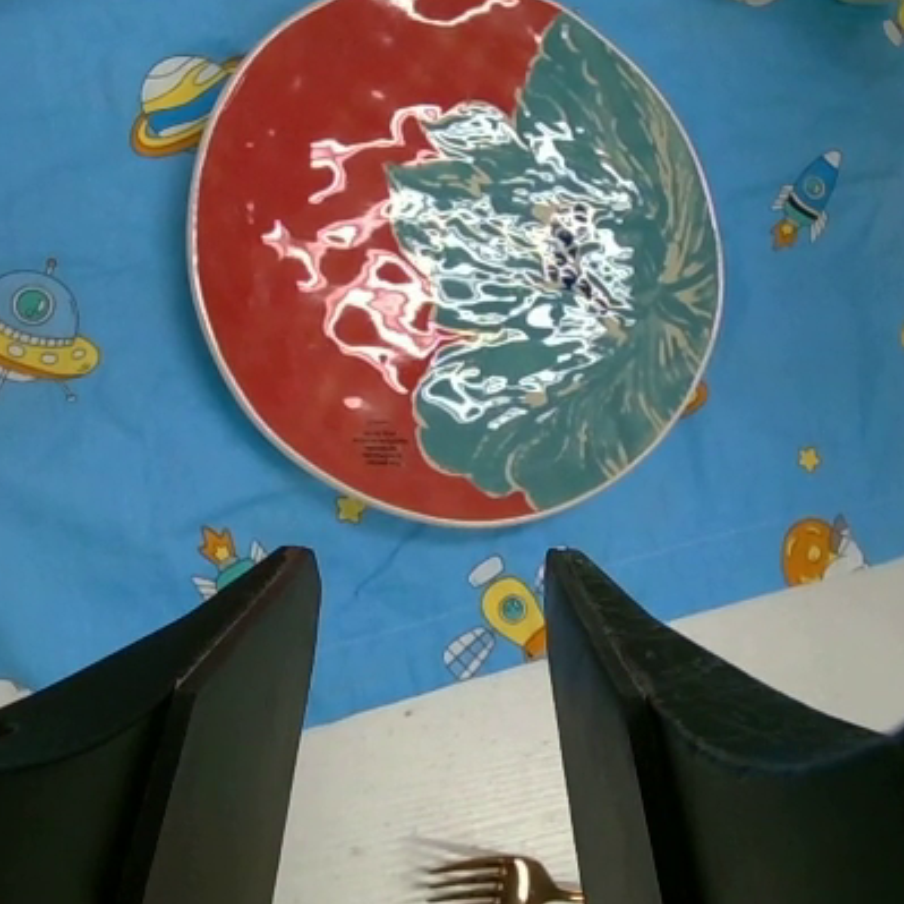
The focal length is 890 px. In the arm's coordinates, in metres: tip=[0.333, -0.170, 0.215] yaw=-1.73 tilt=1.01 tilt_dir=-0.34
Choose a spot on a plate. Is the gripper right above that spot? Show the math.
Plate: pixel (456, 239)
Spot straight below the gripper: (304, 561)
Error right in the image: about 0.057 m
Error up in the image: about 0.128 m
Image right, in the arm's axes = (cos(yaw), sin(yaw)) = (cos(-1.73), sin(-1.73)) = (-0.159, -0.987)
Image up, in the arm's axes = (-sin(yaw), cos(yaw)) = (0.987, -0.159)
Move = error right * image right + error up * image up = 0.057 * (-0.159, -0.987) + 0.128 * (0.987, -0.159) = (0.117, -0.077) m
New position = tip + move = (0.333, -0.170) + (0.117, -0.077) = (0.450, -0.247) m
Length of the move = sqrt(0.117^2 + (-0.077)^2) = 0.140 m
Lined up (within 0.02 m)? 0.140 >= 0.02, so no
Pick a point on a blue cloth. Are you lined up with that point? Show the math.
Blue cloth: pixel (23, 533)
Spot straight below the gripper: (304, 561)
Error right in the image: about -0.100 m
Error up in the image: about 0.011 m
Image right, in the arm's axes = (cos(yaw), sin(yaw)) = (cos(-1.73), sin(-1.73)) = (-0.159, -0.987)
Image up, in the arm's axes = (-sin(yaw), cos(yaw)) = (0.987, -0.159)
Move = error right * image right + error up * image up = -0.100 * (-0.159, -0.987) + 0.011 * (0.987, -0.159) = (0.027, 0.097) m
New position = tip + move = (0.333, -0.170) + (0.027, 0.097) = (0.360, -0.073) m
Length of the move = sqrt(0.027^2 + 0.097^2) = 0.101 m
Lined up (within 0.02 m)? 0.101 >= 0.02, so no
